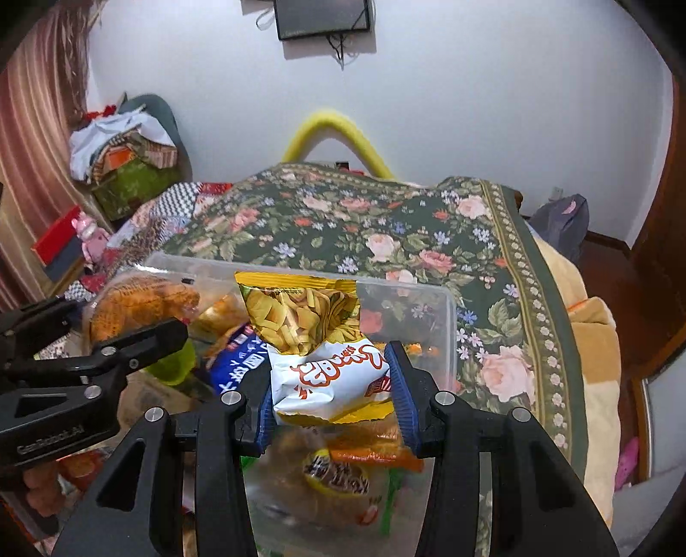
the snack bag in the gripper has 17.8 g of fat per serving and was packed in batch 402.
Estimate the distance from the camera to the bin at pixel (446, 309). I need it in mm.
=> 142 mm
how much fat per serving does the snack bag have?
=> it has 17.8 g of fat per serving.
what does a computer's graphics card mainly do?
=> renders images for the display
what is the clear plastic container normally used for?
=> it's normally used for storing things and keeping them together.
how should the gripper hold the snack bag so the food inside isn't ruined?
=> gently, without crushing it
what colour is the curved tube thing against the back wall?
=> it's yellow.
